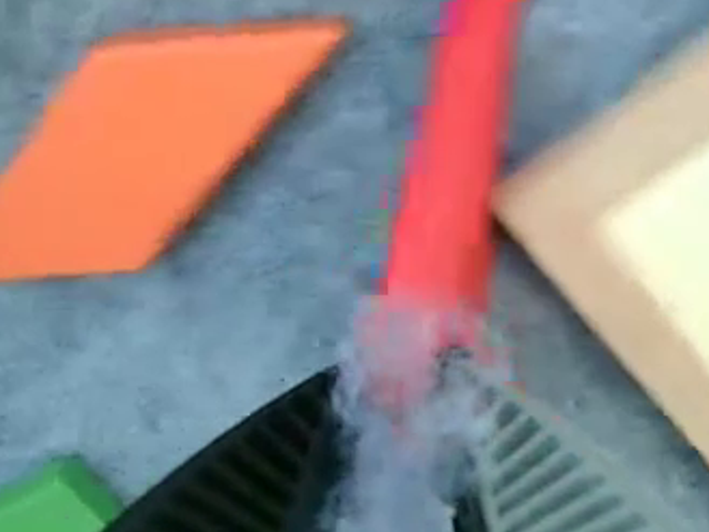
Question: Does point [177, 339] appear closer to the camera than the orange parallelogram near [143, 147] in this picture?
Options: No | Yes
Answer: No

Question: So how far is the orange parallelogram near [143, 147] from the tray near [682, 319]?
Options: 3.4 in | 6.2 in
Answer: 3.4 in

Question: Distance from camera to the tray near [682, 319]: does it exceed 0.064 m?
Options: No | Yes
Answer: Yes

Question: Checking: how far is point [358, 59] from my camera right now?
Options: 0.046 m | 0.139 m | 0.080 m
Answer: 0.139 m

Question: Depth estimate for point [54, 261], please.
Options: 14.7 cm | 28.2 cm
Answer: 14.7 cm

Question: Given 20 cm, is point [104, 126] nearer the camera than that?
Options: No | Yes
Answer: Yes

